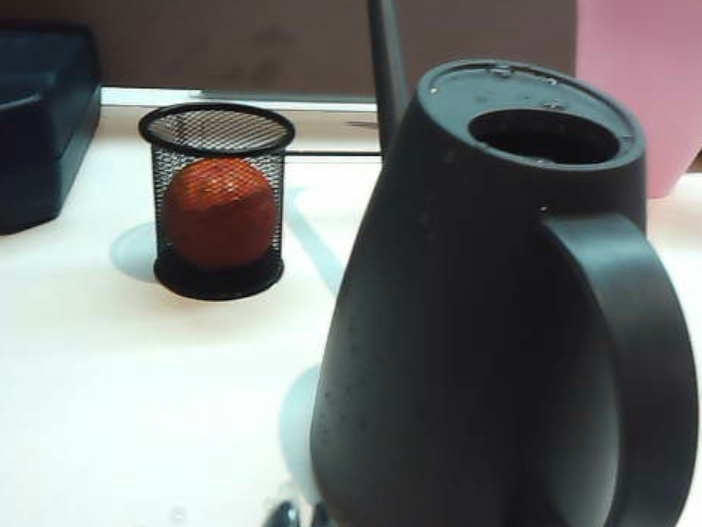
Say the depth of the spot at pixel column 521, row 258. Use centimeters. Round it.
roughly 20 centimeters
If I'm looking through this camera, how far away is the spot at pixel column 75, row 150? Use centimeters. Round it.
roughly 53 centimeters
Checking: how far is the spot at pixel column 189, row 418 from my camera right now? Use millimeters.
roughly 324 millimeters
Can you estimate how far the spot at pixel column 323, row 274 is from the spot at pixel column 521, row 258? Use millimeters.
roughly 254 millimeters
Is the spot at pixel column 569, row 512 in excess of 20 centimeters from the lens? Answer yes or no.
yes
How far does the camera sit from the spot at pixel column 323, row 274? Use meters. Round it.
roughly 0.45 meters
